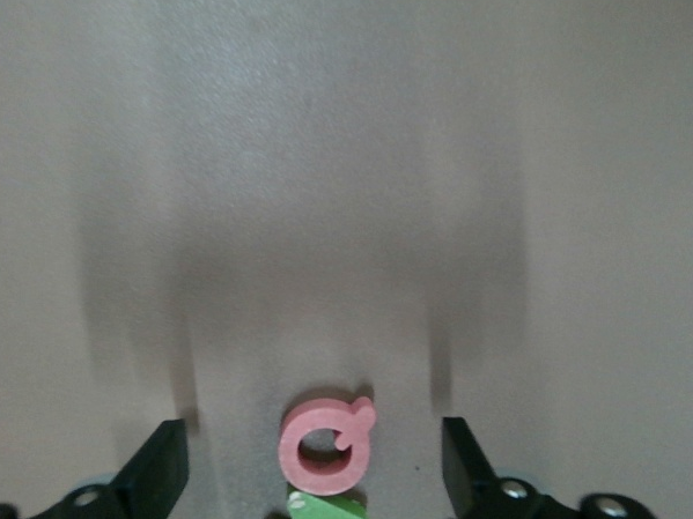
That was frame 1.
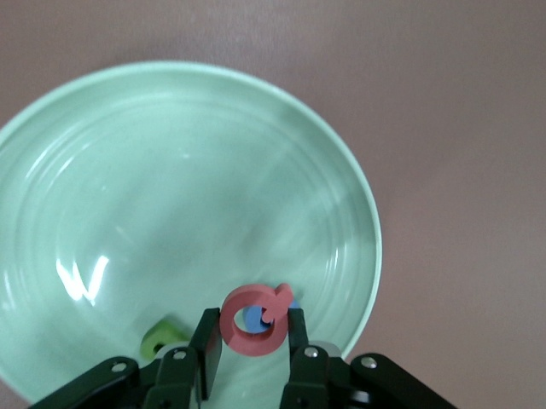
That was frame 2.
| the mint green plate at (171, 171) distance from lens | 16.7 cm |
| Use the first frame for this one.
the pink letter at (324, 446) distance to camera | 16.2 cm |
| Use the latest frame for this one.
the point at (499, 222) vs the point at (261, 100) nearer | the point at (261, 100) |
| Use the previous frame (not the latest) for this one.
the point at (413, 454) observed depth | 16.5 cm |
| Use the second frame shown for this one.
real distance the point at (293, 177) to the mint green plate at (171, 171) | 6.3 cm |
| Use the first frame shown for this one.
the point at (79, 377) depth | 15.4 cm |
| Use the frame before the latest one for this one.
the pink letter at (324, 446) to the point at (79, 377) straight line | 9.0 cm |
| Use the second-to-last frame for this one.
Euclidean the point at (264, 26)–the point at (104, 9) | 5.0 cm |
